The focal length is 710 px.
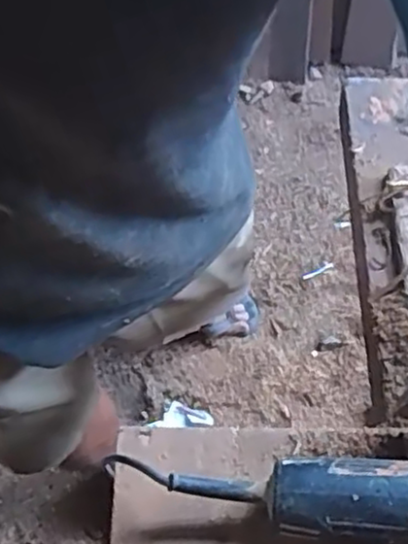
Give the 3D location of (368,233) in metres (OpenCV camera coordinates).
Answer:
(0.154, -0.034, 0.674)

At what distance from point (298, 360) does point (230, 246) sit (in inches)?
28.24

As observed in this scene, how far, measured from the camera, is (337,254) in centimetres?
150.5

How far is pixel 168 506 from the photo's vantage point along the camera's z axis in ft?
1.658

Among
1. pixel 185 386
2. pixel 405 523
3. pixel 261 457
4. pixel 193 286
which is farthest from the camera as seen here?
pixel 185 386

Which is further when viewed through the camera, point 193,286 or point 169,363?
point 169,363

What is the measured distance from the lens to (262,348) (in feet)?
4.485

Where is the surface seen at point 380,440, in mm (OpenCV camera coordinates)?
(138, 131, 535)

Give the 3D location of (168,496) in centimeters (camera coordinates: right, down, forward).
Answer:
(-2.7, 16.5, 50.8)

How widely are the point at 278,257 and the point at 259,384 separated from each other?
30.0 cm

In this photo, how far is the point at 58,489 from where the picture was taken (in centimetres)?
121.8

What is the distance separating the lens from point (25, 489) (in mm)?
1218

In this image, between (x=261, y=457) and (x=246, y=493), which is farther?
(x=261, y=457)

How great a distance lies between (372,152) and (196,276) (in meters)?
0.224

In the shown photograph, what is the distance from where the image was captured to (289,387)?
51.55 inches

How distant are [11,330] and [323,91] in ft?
4.396

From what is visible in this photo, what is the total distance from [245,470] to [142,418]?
786 millimetres

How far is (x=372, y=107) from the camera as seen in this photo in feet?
2.509

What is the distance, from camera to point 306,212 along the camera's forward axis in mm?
1564

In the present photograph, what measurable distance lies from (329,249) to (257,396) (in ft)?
1.266

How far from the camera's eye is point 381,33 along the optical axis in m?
1.730

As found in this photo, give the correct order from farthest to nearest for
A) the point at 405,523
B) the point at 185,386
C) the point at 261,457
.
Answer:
1. the point at 185,386
2. the point at 261,457
3. the point at 405,523
